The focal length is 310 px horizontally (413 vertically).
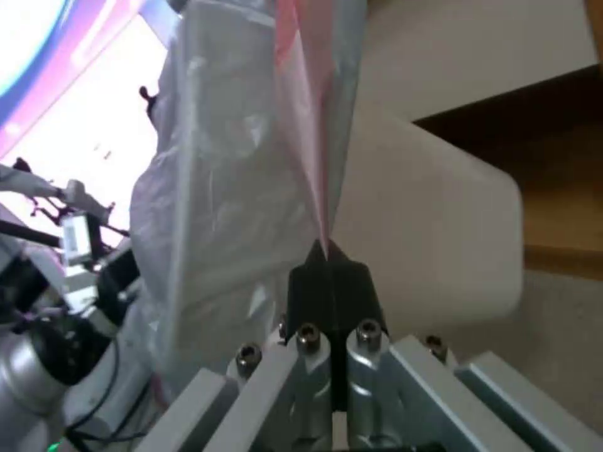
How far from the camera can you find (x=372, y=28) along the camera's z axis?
16.27 inches

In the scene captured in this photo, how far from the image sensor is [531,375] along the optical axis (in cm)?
44.5

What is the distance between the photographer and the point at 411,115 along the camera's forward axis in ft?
1.57

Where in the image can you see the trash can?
(433,233)
